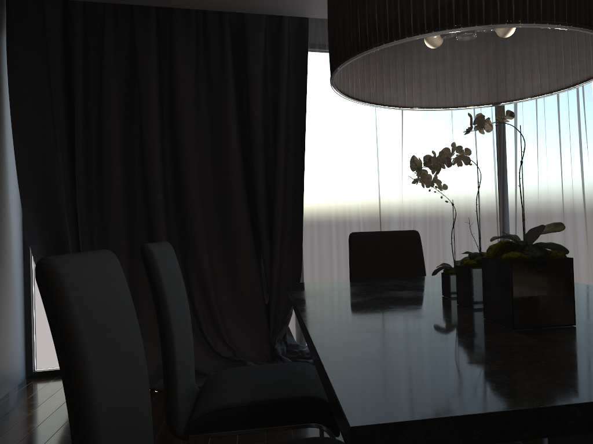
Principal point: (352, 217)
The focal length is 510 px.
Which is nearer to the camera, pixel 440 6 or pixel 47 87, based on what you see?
pixel 440 6

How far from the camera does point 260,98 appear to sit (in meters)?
3.78

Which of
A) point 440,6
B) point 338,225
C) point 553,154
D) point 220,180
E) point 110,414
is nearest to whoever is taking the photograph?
point 110,414

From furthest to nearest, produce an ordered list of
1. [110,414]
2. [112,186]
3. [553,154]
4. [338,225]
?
[553,154] > [338,225] > [112,186] > [110,414]

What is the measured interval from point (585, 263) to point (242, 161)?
128 inches

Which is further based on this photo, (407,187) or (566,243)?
(566,243)

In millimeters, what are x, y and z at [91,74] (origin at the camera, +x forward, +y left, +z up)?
(3548, 1819, 995)

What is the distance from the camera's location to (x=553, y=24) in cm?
109

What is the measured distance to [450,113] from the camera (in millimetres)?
4382

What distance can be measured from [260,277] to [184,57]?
1690 millimetres

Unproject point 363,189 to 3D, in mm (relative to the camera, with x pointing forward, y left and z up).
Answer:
(4212, -95, 229)

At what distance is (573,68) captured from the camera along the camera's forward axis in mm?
1434

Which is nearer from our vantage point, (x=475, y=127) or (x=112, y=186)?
(x=475, y=127)

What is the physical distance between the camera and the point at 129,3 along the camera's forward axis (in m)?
3.34

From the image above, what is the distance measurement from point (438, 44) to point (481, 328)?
666 mm

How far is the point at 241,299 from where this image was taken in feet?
12.4

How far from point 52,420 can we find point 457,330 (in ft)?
8.53

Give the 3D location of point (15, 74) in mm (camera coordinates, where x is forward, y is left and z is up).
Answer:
(3418, 2257, 959)

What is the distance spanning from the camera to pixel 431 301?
154 cm

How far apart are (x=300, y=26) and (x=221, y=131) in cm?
103

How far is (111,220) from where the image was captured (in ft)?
11.2

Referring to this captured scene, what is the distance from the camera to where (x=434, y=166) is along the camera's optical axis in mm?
1357

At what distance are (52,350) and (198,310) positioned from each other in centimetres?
109
